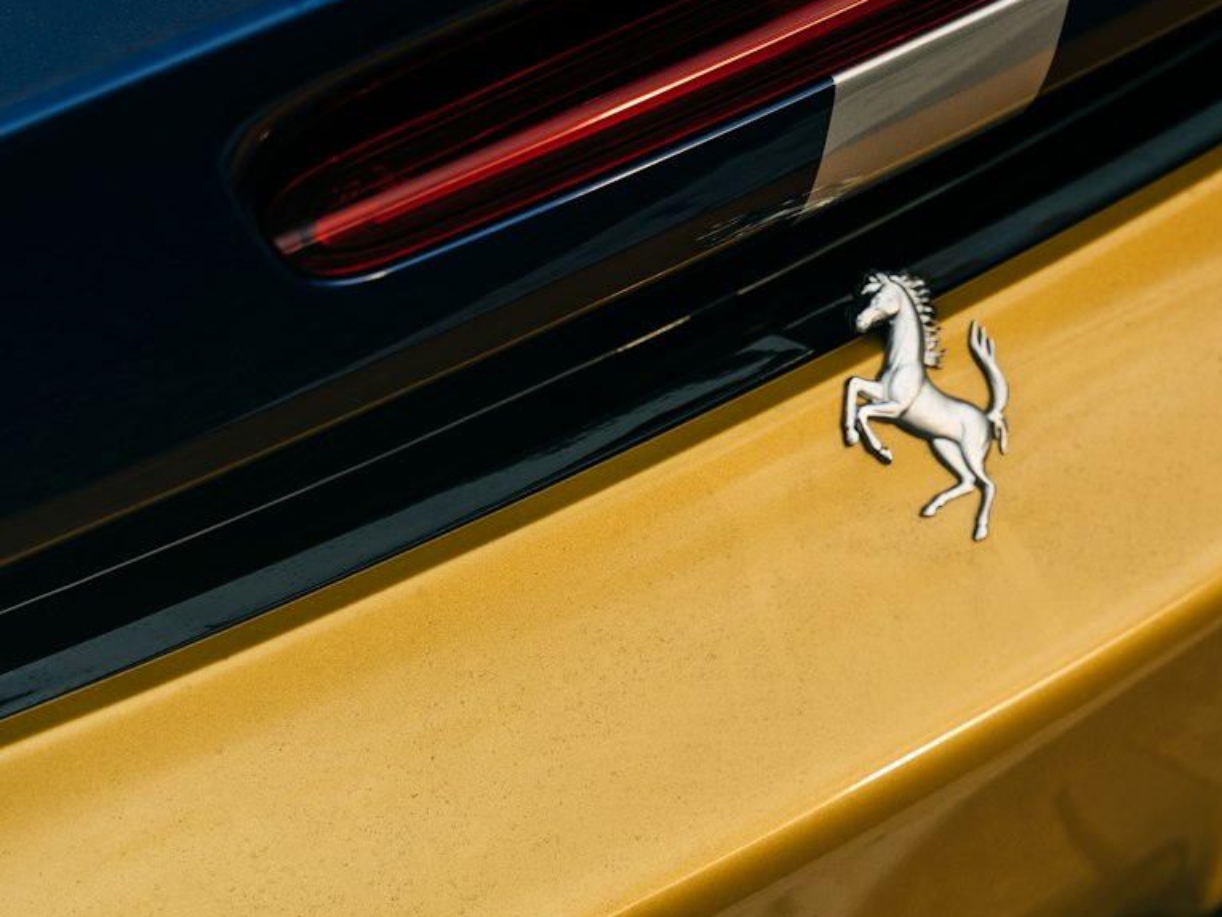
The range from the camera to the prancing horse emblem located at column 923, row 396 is 41.6 in.
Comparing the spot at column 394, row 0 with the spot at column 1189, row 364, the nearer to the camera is the spot at column 394, row 0.
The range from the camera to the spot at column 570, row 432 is 40.5 in.
